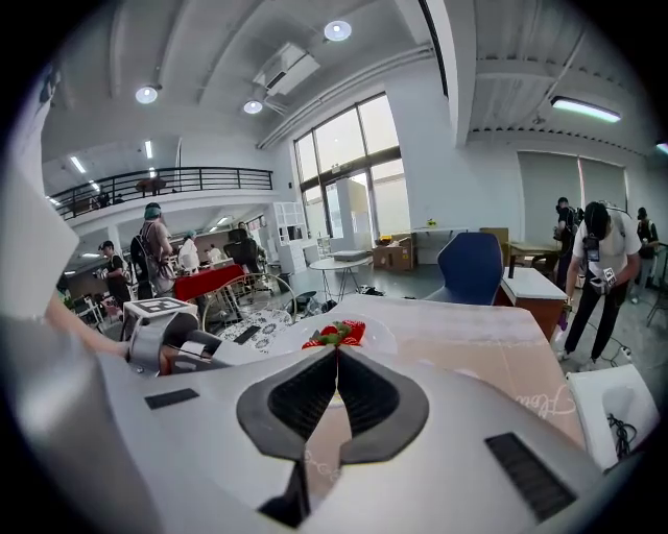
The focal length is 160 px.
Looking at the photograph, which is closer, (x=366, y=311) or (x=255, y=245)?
(x=366, y=311)

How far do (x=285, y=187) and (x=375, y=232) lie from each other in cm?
349.5

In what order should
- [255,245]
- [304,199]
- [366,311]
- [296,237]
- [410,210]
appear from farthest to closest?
1. [304,199]
2. [296,237]
3. [410,210]
4. [255,245]
5. [366,311]

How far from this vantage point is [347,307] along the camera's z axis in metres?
0.556

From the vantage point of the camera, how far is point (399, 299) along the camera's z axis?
0.542m

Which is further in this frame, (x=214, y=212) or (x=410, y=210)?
(x=214, y=212)

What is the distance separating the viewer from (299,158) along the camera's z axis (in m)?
4.792

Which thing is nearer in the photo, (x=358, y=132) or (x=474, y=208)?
(x=474, y=208)

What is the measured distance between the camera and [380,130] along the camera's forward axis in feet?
10.594

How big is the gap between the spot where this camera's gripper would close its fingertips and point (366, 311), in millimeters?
423

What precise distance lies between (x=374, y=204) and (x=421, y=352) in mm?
4160

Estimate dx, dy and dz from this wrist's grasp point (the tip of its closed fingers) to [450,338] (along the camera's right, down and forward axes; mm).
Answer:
(275, 116, 201)

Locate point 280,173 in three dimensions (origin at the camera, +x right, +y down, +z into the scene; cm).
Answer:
(-205.7, -336.7, 497.2)

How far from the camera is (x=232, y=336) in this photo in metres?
0.710

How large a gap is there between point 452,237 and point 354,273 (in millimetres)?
2134

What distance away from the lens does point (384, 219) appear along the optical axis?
3919 mm

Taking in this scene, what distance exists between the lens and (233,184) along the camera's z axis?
4.220m

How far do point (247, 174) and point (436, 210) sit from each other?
19.149 ft

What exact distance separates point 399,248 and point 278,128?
533.7 cm

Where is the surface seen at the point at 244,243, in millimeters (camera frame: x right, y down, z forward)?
(-1342, -344, 2068)

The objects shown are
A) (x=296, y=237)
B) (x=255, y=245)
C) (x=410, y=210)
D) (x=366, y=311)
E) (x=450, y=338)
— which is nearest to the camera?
(x=450, y=338)

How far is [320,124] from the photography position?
4014 mm

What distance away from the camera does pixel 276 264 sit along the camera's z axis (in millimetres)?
4514

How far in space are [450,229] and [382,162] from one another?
7.852ft

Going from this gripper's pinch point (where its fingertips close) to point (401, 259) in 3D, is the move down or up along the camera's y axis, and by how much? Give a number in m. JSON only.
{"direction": "up", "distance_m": 0.212}

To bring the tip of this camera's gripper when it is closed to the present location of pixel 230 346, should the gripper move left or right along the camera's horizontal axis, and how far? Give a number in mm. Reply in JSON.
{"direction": "left", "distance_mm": 93}

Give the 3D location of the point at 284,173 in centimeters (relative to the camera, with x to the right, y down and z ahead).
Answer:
(-185.4, -327.4, 486.0)
